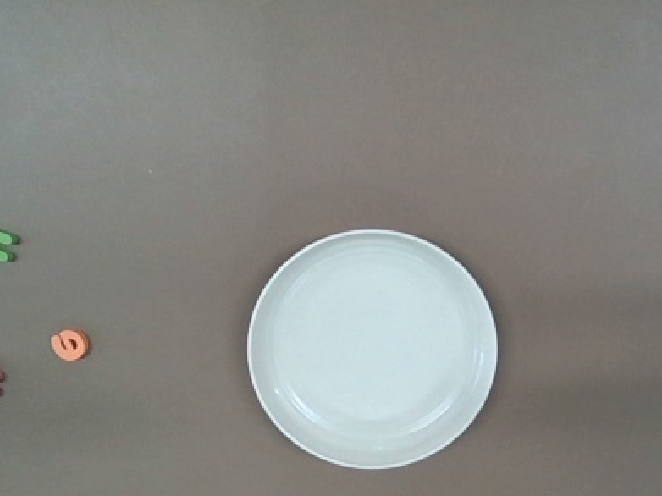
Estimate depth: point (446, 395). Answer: About 53.1 centimetres
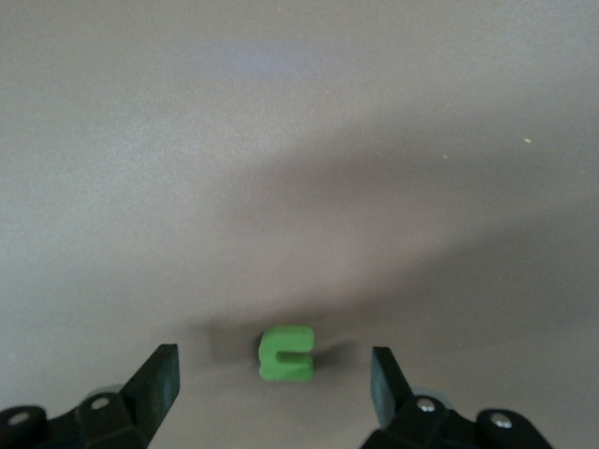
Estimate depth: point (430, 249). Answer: About 15.7 centimetres
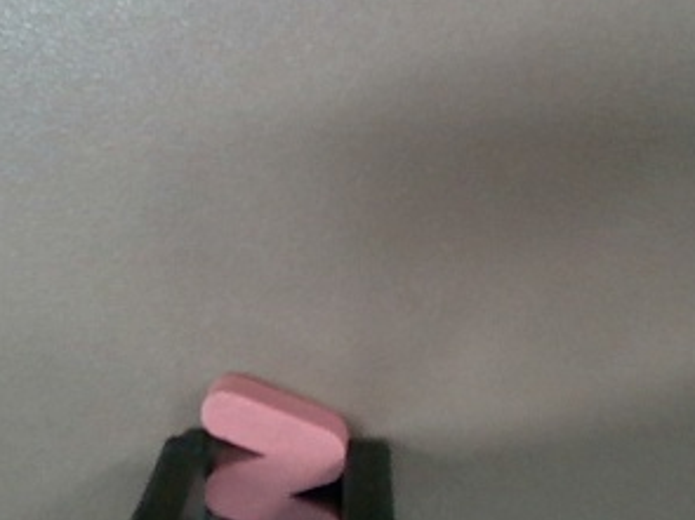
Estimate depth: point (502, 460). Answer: About 15.9 centimetres
